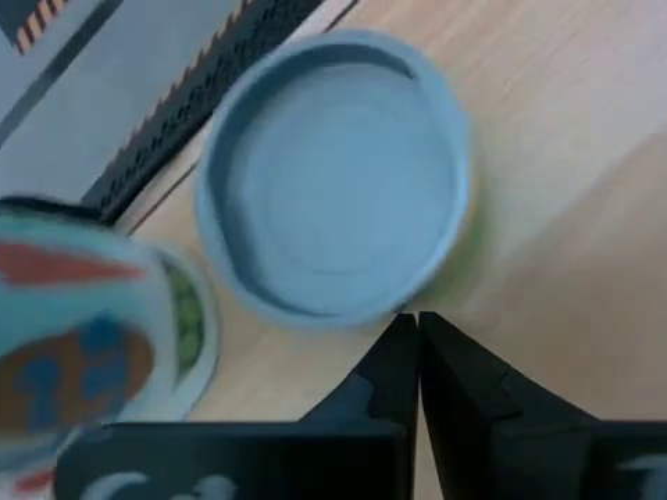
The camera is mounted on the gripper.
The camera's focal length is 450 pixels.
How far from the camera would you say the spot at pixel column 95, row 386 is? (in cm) 10.3 cm
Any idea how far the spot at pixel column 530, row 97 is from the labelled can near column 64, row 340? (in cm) 12.3 cm
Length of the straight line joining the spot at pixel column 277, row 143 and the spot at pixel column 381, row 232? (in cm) 3.6 cm
